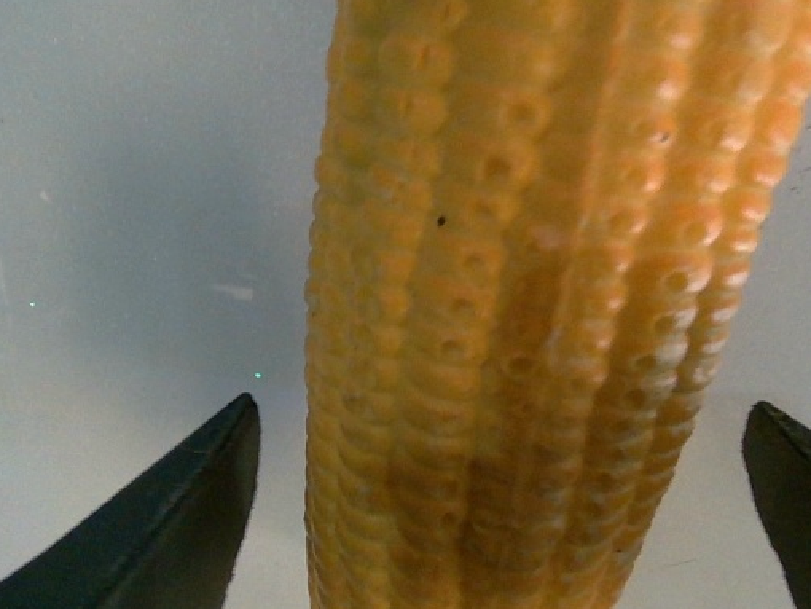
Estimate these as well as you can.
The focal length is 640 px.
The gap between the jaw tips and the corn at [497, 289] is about 5 centimetres.
